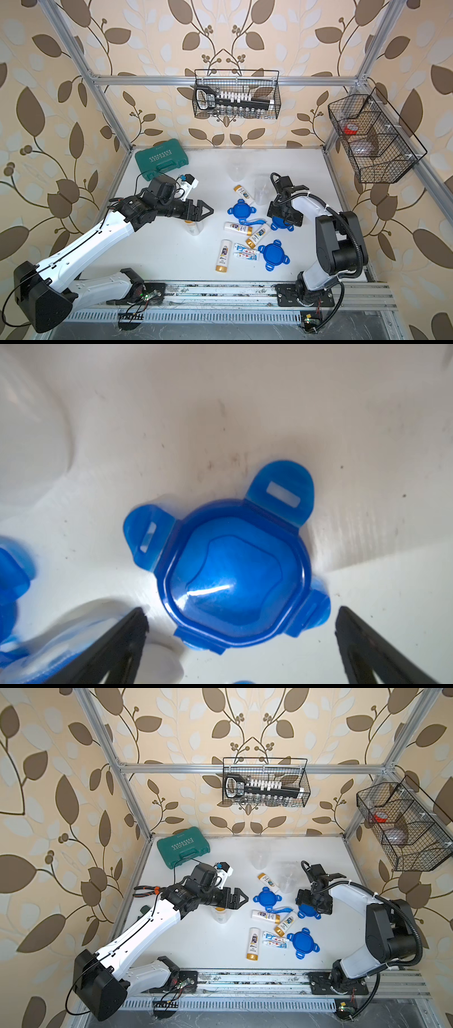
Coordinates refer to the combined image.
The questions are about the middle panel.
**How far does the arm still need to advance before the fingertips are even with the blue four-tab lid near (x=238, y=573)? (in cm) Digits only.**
1.8

